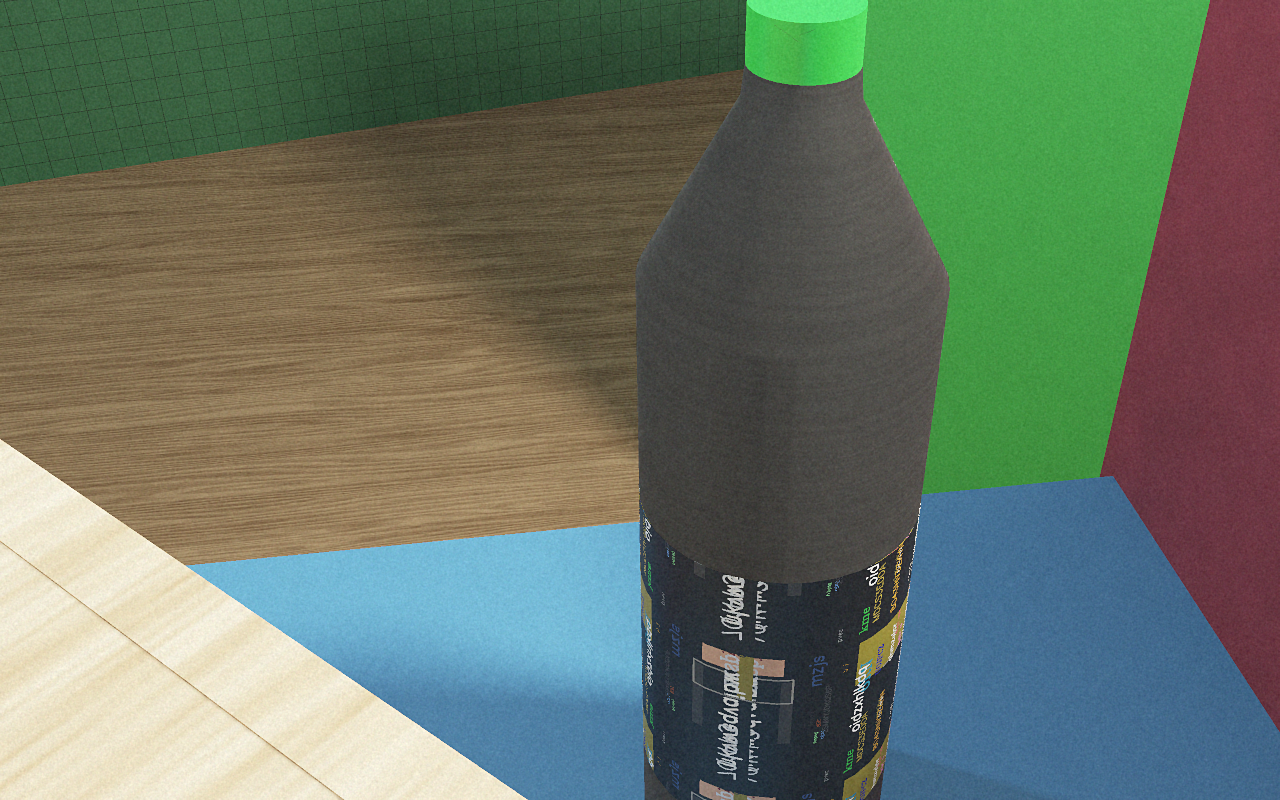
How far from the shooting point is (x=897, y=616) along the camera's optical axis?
436 mm

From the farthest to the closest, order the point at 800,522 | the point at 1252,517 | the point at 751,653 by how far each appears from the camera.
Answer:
the point at 1252,517 > the point at 751,653 > the point at 800,522

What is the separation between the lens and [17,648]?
0.239 meters

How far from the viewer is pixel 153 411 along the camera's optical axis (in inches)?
81.10

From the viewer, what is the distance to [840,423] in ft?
1.211

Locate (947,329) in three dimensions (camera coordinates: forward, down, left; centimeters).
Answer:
(159.0, -8.1, -35.2)

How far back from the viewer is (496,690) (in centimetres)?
57.5

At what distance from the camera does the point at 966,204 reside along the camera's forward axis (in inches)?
58.92

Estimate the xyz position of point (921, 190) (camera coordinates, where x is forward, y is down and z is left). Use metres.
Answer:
(1.479, -0.223, -0.300)

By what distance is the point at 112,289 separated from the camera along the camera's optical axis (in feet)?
7.697

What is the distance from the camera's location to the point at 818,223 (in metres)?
0.351

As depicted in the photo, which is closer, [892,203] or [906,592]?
[892,203]

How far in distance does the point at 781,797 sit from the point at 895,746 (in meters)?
0.106

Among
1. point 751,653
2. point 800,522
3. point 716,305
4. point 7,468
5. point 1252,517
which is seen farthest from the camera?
point 1252,517

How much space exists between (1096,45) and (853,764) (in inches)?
44.57

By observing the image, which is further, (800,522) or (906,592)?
(906,592)

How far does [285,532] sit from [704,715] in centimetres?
147.6

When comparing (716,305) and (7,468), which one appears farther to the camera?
(716,305)

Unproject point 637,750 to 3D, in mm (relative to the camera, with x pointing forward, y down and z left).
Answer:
(549, 138, 1)

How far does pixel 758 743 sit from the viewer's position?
44.3 cm

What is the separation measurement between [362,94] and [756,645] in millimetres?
2560

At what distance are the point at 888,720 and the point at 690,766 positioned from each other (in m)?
0.070

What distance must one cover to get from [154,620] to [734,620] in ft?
0.677
